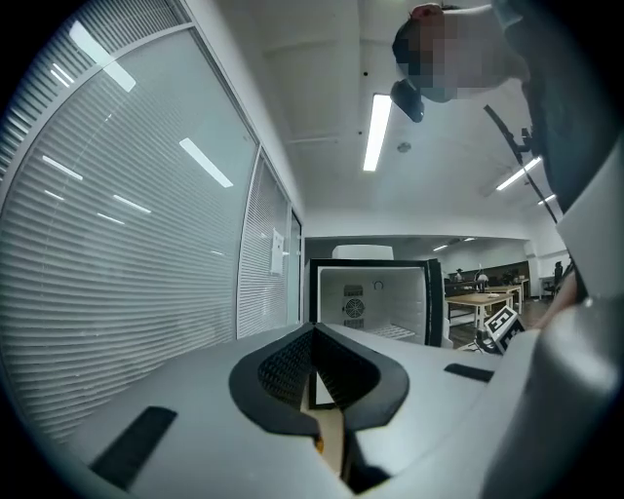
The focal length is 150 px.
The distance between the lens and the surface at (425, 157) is 205 centimeters.
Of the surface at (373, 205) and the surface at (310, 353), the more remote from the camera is the surface at (373, 205).
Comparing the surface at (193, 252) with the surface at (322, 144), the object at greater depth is the surface at (322, 144).
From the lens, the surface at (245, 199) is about 101 centimeters away.
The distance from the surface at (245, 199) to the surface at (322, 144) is 195 centimeters.
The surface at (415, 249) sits 324 centimeters from the camera.
